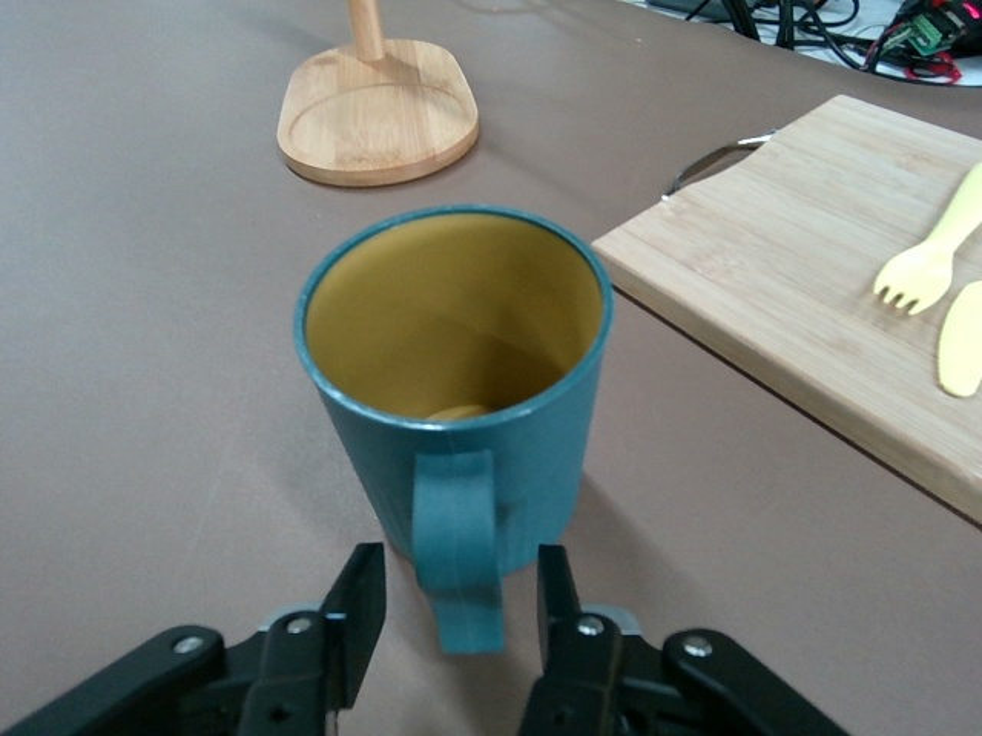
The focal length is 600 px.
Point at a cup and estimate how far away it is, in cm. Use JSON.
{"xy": [451, 328], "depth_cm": 21.6}
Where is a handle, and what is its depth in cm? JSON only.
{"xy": [454, 529], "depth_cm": 12.6}
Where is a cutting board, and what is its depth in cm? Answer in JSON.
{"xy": [761, 259], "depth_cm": 28.3}
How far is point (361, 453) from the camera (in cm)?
15.0
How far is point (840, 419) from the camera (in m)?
0.23
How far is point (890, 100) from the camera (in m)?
0.42
